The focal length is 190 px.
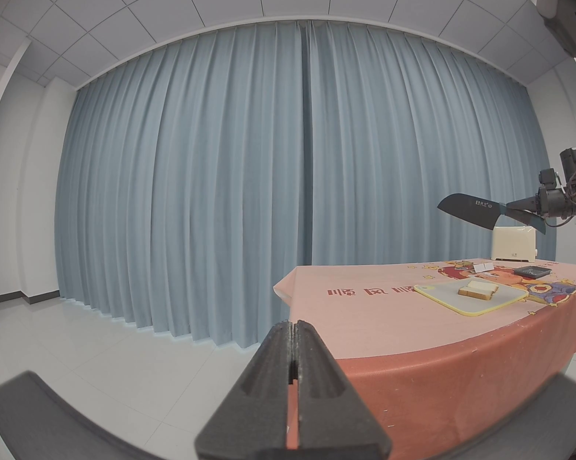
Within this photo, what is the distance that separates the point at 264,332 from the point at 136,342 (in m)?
1.042

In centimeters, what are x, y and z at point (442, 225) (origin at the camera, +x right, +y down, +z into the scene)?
(114.0, -2.6, 118.5)

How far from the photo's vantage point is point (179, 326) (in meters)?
1.330

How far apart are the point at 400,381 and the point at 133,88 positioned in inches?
100.39

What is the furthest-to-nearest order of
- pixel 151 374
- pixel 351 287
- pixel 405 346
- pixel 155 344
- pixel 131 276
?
pixel 131 276 → pixel 155 344 → pixel 151 374 → pixel 351 287 → pixel 405 346

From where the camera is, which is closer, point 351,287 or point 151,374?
point 351,287

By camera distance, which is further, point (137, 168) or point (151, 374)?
point (137, 168)

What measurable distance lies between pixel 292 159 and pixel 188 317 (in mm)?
1433

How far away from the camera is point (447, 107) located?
1150 millimetres

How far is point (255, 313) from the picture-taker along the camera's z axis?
133.2cm

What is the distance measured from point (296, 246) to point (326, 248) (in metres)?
0.206

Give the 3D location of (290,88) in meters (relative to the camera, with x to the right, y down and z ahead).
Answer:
(0.022, -1.053, 1.221)

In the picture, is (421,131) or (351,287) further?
(421,131)

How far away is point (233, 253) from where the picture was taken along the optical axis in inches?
50.68

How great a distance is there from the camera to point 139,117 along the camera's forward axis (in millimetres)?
1277

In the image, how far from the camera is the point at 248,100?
1221 mm

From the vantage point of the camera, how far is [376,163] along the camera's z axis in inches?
47.32

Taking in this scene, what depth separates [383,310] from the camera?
0.325 metres

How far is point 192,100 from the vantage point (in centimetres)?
129.2

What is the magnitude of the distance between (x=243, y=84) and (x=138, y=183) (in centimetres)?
115.8

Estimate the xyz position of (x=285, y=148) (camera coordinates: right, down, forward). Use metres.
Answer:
(-0.016, -0.551, 1.234)

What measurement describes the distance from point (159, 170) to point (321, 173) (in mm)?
1228

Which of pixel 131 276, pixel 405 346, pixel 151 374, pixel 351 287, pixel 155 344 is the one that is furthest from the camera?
pixel 131 276
